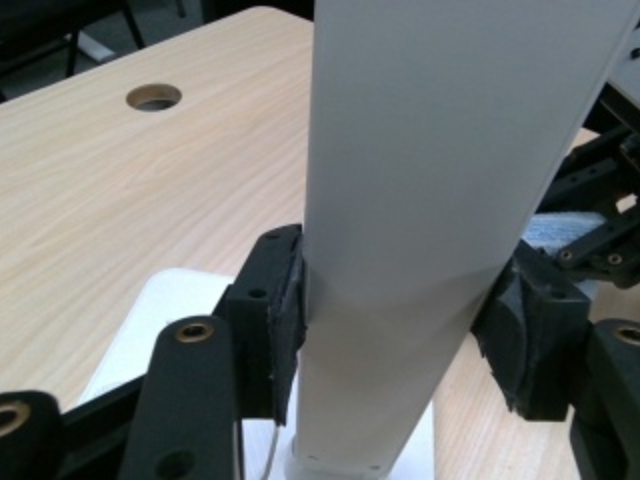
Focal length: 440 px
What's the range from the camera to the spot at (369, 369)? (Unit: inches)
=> 4.6in
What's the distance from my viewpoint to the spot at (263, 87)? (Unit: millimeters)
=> 444mm
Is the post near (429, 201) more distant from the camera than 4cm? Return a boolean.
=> True
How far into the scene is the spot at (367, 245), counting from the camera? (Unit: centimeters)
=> 8.3cm
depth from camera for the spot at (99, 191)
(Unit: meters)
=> 0.332m
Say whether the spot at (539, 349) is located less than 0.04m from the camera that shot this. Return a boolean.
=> False
